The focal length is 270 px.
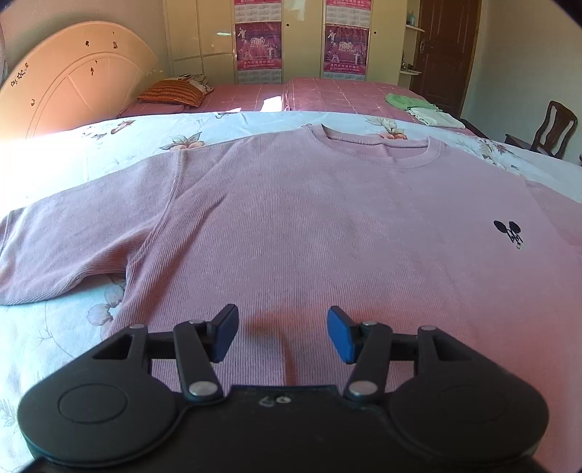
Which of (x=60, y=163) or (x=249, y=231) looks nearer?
(x=249, y=231)

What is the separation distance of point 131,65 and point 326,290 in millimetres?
1777

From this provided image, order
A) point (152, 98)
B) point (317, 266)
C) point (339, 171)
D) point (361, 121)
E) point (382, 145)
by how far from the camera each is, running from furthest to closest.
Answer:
point (152, 98) → point (361, 121) → point (382, 145) → point (339, 171) → point (317, 266)

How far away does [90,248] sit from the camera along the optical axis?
203 millimetres

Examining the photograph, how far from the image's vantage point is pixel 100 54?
2.787ft

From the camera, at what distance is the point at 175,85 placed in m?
1.298

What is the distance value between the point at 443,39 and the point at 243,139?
321.0 centimetres

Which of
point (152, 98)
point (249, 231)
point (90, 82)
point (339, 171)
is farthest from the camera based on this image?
point (152, 98)

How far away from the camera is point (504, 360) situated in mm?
132

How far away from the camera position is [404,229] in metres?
0.221

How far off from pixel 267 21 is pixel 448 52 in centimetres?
204.9

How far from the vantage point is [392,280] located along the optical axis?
18.4 cm

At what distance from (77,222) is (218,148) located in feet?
0.614

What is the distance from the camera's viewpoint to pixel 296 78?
1.565 meters

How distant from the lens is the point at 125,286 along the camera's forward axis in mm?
182

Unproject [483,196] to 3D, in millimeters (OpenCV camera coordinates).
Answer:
(240, -61, 260)

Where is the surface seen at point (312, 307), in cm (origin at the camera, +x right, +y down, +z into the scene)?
(1.8, 3.8, 17.2)

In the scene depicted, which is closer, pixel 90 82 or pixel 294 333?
pixel 294 333

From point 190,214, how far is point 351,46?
2377 mm

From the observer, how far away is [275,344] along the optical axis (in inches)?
6.11

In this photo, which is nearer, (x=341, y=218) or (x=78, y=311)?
(x=78, y=311)

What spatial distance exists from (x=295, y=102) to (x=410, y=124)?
0.993 metres

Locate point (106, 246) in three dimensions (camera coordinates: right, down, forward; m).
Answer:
(-0.146, -0.001, 0.188)
